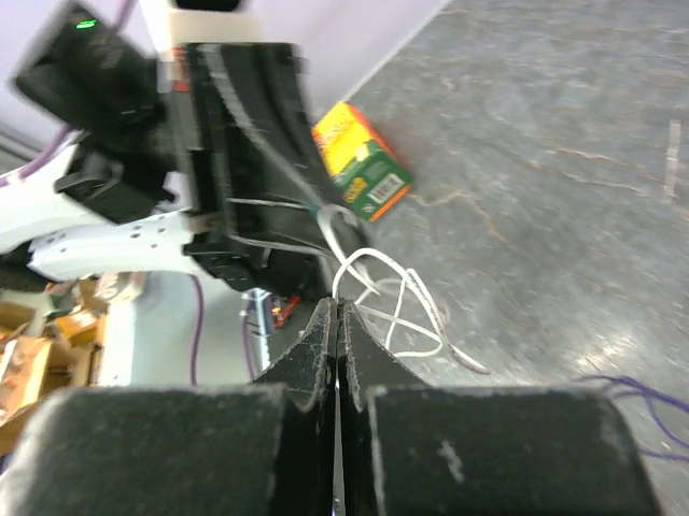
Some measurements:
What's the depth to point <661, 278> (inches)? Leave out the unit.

11.0

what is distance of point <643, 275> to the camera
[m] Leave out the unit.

0.288

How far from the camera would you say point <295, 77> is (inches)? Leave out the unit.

8.7

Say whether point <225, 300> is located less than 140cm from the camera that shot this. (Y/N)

Y

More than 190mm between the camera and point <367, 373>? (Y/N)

N

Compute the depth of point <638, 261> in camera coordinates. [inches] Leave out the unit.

11.5

